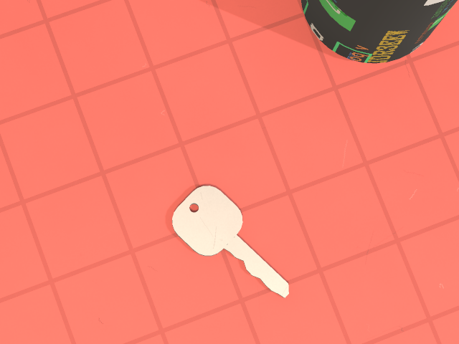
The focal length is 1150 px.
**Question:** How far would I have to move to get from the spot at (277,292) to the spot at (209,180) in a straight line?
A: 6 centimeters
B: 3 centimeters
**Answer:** A

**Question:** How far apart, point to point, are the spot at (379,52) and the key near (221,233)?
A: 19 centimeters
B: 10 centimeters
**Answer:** B

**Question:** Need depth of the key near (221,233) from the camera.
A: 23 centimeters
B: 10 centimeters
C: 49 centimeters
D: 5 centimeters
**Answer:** C

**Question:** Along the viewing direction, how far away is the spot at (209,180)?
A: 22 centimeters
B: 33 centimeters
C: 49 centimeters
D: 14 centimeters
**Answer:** C

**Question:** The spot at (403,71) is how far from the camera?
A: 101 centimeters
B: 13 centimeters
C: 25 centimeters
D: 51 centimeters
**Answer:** D

